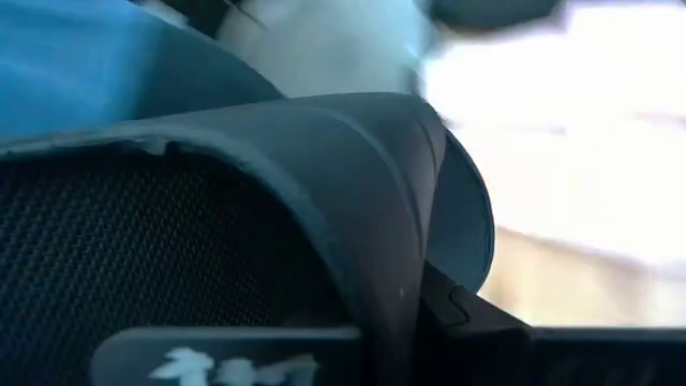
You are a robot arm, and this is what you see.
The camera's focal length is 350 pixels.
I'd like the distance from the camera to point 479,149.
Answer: 13.5 in
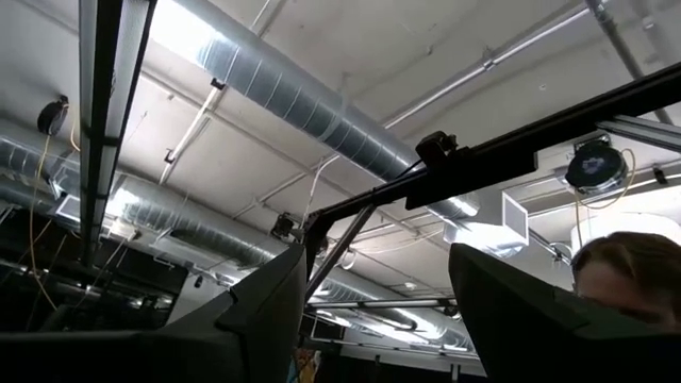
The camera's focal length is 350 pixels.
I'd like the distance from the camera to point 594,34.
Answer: 65.6 in
